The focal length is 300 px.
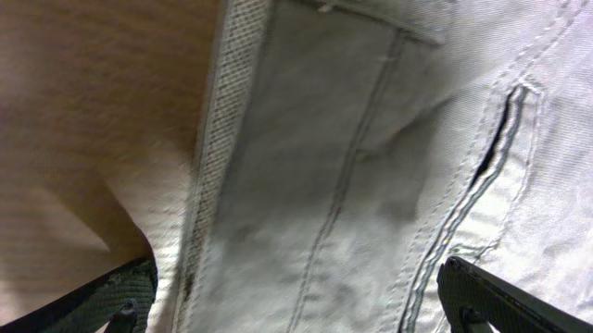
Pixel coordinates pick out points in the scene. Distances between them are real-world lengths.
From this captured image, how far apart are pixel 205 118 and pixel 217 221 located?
0.110 ft

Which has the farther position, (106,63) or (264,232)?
(264,232)

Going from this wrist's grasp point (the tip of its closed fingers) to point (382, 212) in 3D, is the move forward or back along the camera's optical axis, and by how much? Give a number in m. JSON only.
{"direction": "forward", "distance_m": 0.021}

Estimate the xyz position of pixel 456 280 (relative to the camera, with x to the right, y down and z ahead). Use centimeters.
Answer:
(4.5, 3.3, 8.6)

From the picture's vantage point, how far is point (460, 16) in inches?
3.93

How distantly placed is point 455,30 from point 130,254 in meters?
0.129

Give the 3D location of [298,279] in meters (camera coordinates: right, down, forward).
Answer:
(0.000, 0.043, 0.114)

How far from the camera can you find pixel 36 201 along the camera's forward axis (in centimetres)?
8.0

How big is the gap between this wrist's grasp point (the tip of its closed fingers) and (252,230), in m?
0.020

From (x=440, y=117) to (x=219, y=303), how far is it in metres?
0.105

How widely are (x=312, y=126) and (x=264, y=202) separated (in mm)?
30

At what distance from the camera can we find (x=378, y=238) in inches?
4.71

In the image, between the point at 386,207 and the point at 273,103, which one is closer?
the point at 273,103

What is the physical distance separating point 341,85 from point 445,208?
0.224 ft

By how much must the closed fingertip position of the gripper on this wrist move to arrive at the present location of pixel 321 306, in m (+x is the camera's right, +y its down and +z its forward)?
(0.010, 0.023, 0.027)

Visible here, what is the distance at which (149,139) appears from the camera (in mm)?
86

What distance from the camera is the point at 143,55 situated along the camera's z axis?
3.14 inches

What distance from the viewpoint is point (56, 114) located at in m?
0.076

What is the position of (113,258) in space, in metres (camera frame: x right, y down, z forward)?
(-0.057, 0.028, 0.091)

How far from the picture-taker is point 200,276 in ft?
0.333

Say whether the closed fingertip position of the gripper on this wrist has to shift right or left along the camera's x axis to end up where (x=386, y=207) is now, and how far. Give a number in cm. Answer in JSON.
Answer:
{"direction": "right", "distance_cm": 3.5}

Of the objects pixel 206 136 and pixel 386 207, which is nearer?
pixel 206 136

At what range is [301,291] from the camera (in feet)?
0.381

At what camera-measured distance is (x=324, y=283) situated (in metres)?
0.118

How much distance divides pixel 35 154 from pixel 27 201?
0.013 metres
